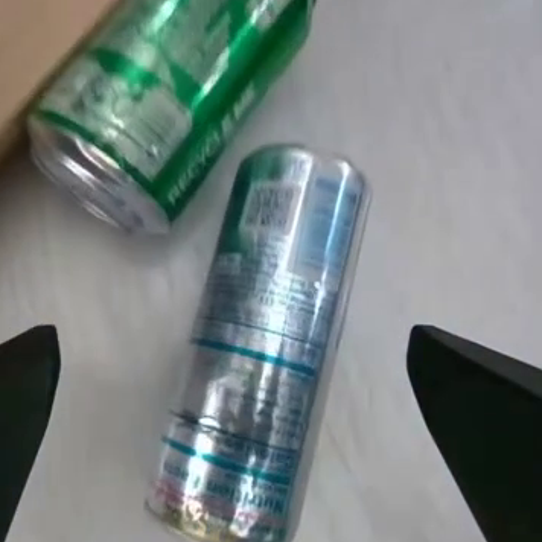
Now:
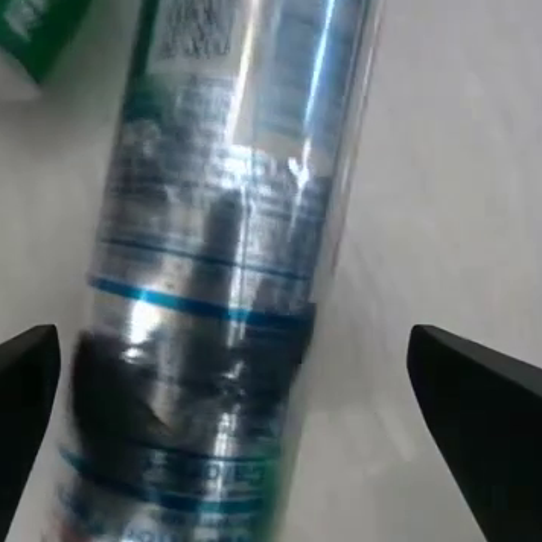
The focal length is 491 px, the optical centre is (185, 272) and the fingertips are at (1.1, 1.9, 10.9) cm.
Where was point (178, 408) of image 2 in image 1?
[246, 418]
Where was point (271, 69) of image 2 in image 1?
[306, 234]
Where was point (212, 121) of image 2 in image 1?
[275, 258]
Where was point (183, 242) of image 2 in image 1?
[254, 321]
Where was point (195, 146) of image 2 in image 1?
[265, 271]
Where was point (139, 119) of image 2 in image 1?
[231, 253]
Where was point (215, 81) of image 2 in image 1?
[277, 238]
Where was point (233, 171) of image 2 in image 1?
[285, 285]
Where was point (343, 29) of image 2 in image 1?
[345, 217]
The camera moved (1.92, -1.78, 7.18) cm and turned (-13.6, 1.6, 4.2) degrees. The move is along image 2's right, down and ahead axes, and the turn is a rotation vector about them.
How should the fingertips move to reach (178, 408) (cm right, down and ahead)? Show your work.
In image 1: (246, 418)
Lens distortion: small
Corrected for the turn = (246, 418) rotated by (13.6, -1.6, -4.2) degrees = (236, 293)
Disparity in y = 293 - 408 = -115 px
Pixels from centre = 293 - 272 = 21 px
Depth = (focal length × move down - pixels from centre × move ahead) / disparity = (491 × (-1.78) - 21 × 7.18) / (-115) = (-873.98 - 150.78) / (-115) = -1024.76 / (-115) = 8.9 cm
Right of the camera = (x - centre x) × depth / focal length = (178 - 185) × 8.9 / 491 = -0.1 cm
Down from the camera = (y - centre y) × depth / focal length = (408 - 272) × 8.9 / 491 = 2.5 cm
From the fingertips = (right, down, depth) - fingertips = (-0.1, 2.5, 8.9) - (1.1, 1.9, 10.9) = (-1.2, 0.6, -2.0) cm
Between the fingers? yes
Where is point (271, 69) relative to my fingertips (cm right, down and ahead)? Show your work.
In image 1: (306, 234)
Lens distortion: small
Corrected for the turn = (306, 234) rotated by (13.6, -1.6, -4.2) degrees = (290, 104)
Disparity in y = 104 - 69 = 35 px
Pixels from centre = 104 - 272 = -168 px
Depth = (focal length × move down - pixels from centre × move ahead) / disparity = (491 × (-1.78) - (-168) × 7.18) / 35 = (-873.98 - (-1206.24)) / 35 = 332.26 / 35 = 9.5 cm
Right of the camera = (x - centre x) × depth / focal length = (271 - 185) × 9.5 / 491 = 1.7 cm
Down from the camera = (y - centre y) × depth / focal length = (69 - 272) × 9.5 / 491 = -3.9 cm
From the fingertips = (right, down, depth) - fingertips = (1.7, -3.9, 9.5) - (1.1, 1.9, 10.9) = (0.6, -5.8, -1.4) cm
Between the fingers? no
